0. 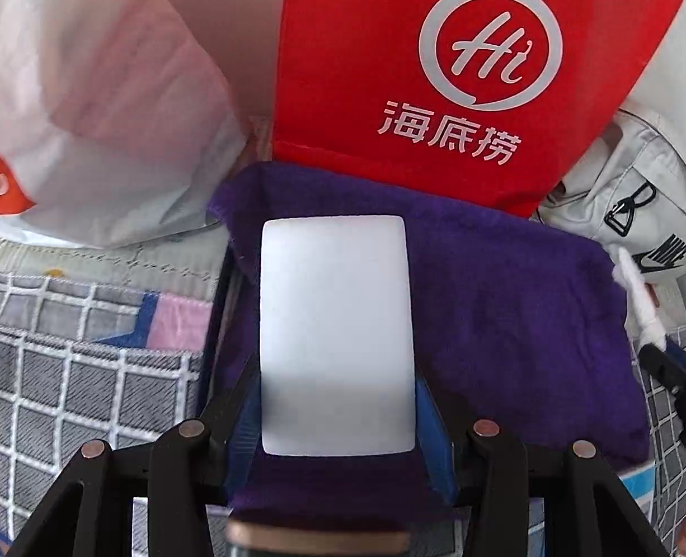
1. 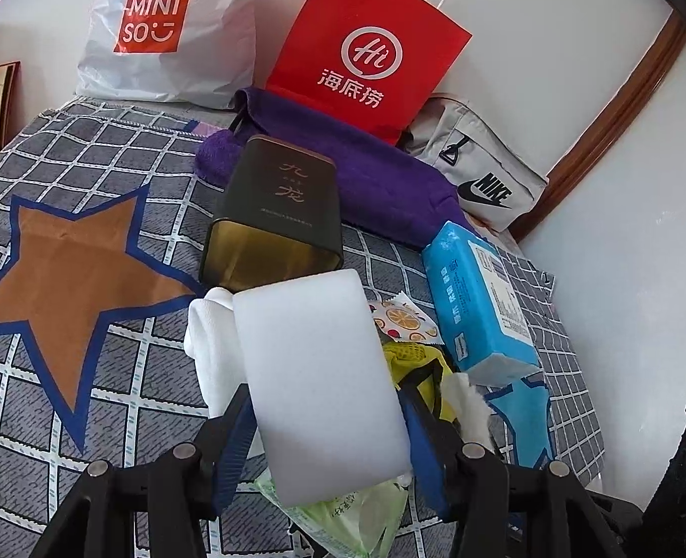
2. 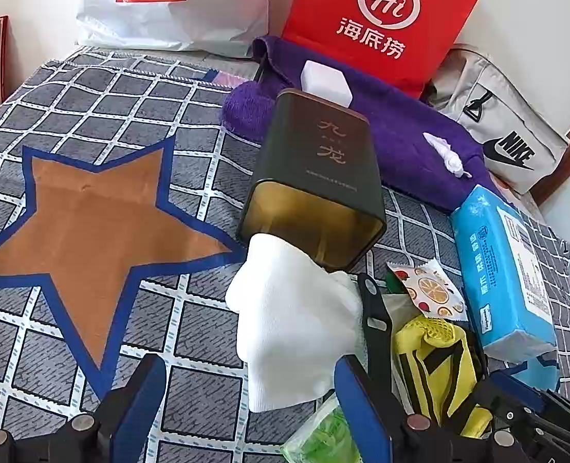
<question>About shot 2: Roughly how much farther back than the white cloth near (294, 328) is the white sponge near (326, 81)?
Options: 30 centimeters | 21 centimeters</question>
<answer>21 centimeters</answer>
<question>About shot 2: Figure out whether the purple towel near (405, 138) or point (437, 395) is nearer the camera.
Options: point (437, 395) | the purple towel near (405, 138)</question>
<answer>point (437, 395)</answer>
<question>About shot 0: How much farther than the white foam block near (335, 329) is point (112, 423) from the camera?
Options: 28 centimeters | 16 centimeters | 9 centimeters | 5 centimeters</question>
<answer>5 centimeters</answer>
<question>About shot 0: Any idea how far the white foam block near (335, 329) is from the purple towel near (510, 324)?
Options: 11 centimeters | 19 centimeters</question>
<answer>19 centimeters</answer>
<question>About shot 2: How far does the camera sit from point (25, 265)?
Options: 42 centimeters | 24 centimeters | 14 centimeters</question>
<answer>14 centimeters</answer>
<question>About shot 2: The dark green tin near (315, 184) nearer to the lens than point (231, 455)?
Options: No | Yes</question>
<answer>No</answer>
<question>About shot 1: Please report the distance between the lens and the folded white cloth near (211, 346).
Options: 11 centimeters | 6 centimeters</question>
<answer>11 centimeters</answer>
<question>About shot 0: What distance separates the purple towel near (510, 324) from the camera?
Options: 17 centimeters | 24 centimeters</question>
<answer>24 centimeters</answer>
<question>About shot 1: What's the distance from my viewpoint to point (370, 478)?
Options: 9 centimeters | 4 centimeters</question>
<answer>9 centimeters</answer>
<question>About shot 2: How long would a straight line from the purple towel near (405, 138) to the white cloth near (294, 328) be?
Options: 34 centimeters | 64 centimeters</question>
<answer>34 centimeters</answer>
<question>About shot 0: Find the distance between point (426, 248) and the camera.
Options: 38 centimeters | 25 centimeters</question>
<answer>25 centimeters</answer>
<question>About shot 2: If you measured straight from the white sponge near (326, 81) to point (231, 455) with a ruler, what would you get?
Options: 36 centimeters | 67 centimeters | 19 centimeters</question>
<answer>36 centimeters</answer>
